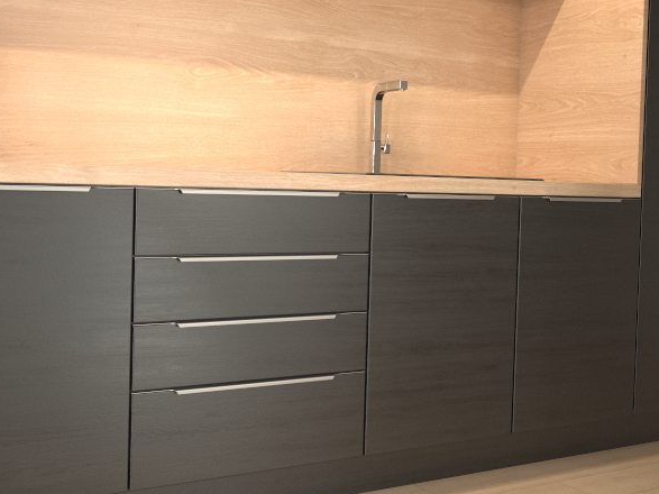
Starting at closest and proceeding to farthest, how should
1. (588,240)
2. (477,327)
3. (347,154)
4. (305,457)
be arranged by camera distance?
(305,457) < (477,327) < (588,240) < (347,154)

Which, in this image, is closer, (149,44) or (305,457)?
(305,457)

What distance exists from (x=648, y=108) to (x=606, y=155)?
0.21m

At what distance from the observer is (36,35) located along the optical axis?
8.93ft

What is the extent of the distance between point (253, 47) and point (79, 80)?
0.53 meters

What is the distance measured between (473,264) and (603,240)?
0.50m

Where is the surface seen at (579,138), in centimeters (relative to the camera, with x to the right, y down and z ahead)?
(84, -36, 327)

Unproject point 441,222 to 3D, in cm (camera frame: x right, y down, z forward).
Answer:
(31, -7, 269)

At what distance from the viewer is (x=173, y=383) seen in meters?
2.35

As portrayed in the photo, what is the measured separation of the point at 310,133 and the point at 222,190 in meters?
0.83

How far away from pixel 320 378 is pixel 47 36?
3.86ft

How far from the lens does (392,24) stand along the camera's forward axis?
10.7 feet

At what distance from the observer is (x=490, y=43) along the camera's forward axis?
3463mm

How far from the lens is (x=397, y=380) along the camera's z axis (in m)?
2.66

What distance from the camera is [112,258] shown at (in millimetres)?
2261

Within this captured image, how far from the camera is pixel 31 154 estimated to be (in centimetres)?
274

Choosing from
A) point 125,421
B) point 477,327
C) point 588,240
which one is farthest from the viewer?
point 588,240

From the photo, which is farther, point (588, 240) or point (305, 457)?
point (588, 240)

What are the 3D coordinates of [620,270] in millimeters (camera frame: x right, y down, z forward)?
(904, 73, 3037)

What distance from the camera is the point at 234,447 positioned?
2439mm

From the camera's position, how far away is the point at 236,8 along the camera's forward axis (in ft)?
9.82

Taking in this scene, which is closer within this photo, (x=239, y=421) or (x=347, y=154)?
(x=239, y=421)

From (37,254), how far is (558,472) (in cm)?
160
